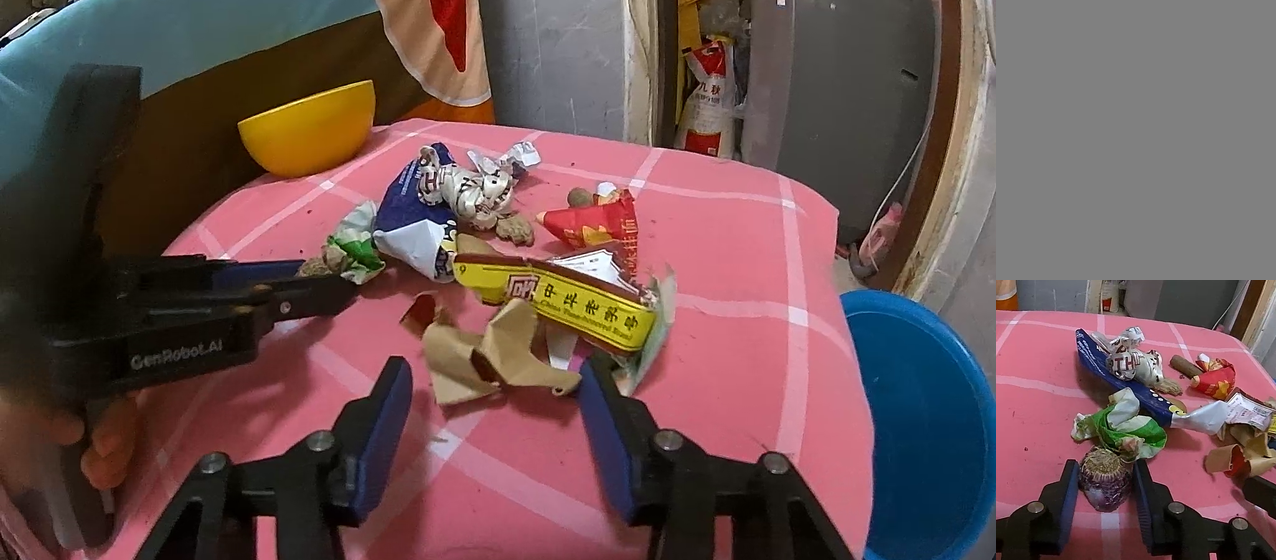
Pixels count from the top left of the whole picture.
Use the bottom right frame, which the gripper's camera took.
Please check if the purple onion scrap @ 1105,479's width goes beyond 0.014 m. Return a boolean. true
what depth is the purple onion scrap @ 1105,479 at
Roughly is fine. 0.11 m
